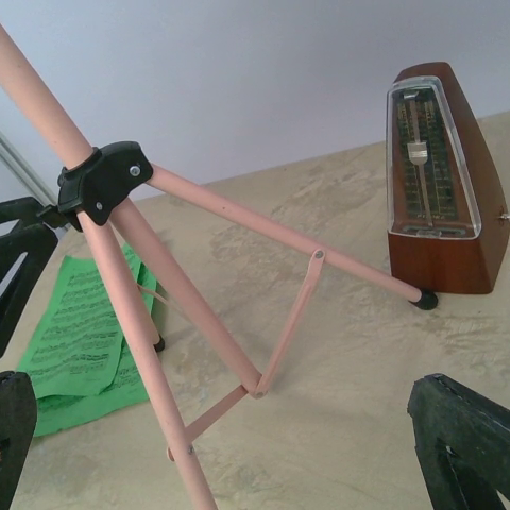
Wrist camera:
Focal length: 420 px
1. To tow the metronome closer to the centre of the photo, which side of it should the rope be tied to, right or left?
Left
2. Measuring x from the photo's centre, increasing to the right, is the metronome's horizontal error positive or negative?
Positive
